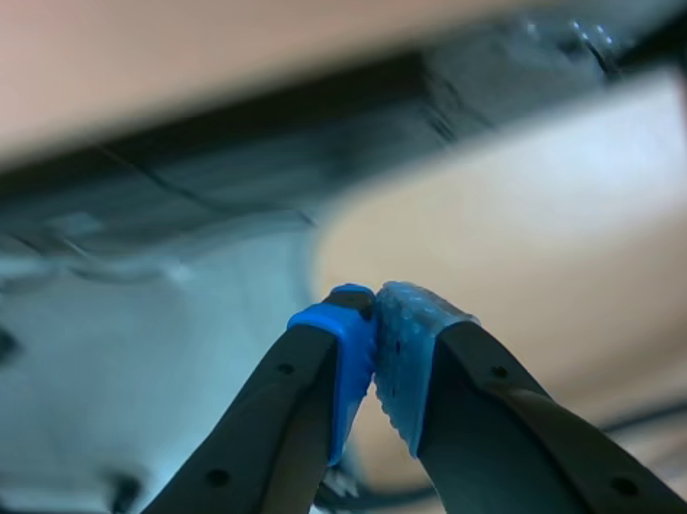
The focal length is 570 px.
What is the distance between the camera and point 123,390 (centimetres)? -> 102.7
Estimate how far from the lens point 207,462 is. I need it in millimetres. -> 70
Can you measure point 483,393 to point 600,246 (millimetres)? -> 282
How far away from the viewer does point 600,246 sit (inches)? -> 13.3
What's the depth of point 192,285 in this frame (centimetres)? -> 102.7
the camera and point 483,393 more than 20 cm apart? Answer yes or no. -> No.
